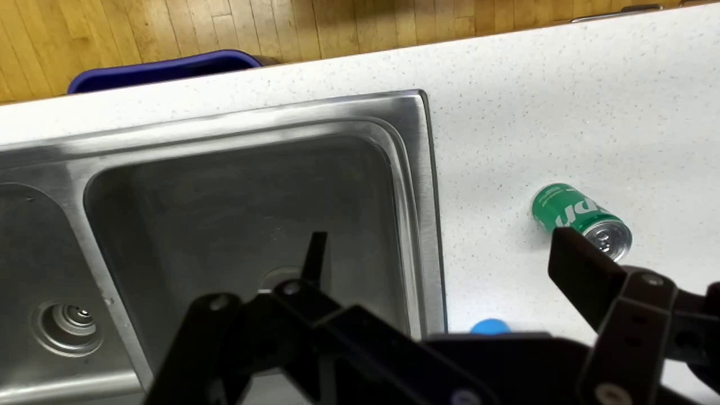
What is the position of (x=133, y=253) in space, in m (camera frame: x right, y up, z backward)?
(-0.301, -0.066, -0.541)

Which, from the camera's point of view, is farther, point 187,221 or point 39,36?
point 39,36

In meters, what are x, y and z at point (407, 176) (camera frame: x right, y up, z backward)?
(0.049, 0.029, -0.454)

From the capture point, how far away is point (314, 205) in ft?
2.02

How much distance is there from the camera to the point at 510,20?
4.136 ft

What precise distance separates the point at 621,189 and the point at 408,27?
0.95 m

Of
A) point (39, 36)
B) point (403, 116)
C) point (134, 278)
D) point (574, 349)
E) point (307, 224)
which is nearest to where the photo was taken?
point (574, 349)

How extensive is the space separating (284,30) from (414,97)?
3.136 ft

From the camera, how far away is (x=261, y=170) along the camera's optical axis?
586mm

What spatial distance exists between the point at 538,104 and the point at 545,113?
0.01 metres

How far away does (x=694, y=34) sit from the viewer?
1.408 feet

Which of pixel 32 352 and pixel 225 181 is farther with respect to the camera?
pixel 32 352

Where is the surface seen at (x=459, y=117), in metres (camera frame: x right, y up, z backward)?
(0.104, 0.093, -0.447)

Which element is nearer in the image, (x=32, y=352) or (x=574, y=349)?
(x=574, y=349)

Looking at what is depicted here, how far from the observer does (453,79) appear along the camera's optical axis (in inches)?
17.23

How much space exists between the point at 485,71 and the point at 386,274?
325mm

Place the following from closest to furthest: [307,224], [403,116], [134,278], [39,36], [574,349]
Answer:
[574,349], [403,116], [134,278], [307,224], [39,36]

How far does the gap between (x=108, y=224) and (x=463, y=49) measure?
17.99 inches

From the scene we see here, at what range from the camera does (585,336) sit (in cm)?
56.2

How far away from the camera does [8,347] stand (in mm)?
687

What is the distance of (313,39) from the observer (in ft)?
4.13

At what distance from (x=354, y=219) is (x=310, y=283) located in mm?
507

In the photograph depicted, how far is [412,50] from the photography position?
43.2cm
